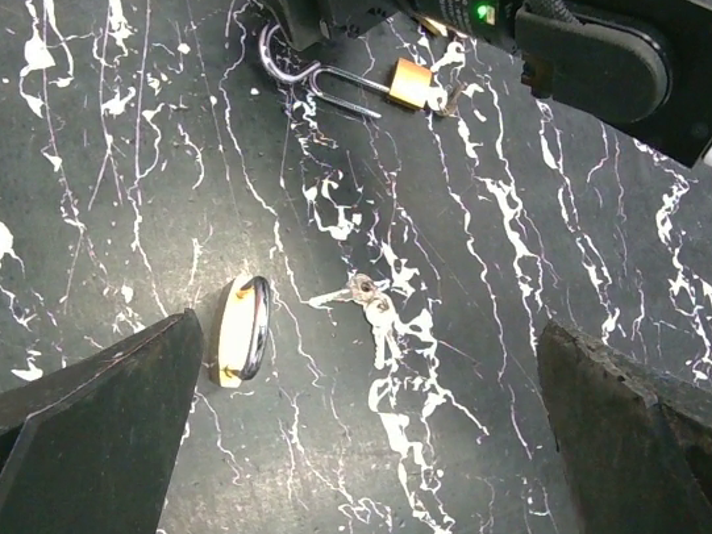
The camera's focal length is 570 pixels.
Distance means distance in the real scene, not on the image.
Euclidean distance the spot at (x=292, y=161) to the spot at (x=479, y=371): 189 millimetres
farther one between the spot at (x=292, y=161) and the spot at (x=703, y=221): the spot at (x=703, y=221)
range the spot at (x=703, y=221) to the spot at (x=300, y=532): 417 millimetres
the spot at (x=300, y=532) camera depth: 336 millimetres
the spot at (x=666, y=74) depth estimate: 176 millimetres
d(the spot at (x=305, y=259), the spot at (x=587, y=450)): 261 millimetres
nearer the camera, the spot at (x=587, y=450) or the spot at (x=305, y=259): the spot at (x=587, y=450)
